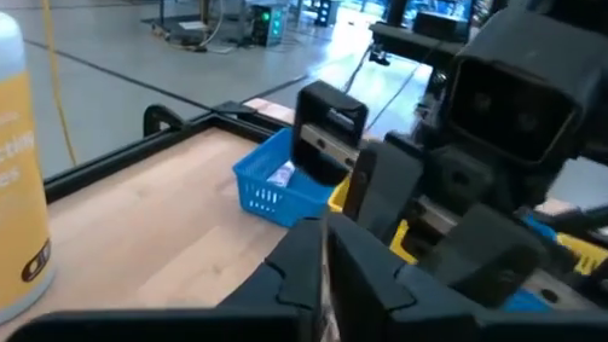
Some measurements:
* **pixel (185, 168)-pixel (289, 225) closer to camera:** pixel (289, 225)
* **pixel (339, 9)-pixel (108, 85) closer to camera:** pixel (108, 85)
* **pixel (127, 115)-pixel (294, 294) closer to camera:** pixel (294, 294)
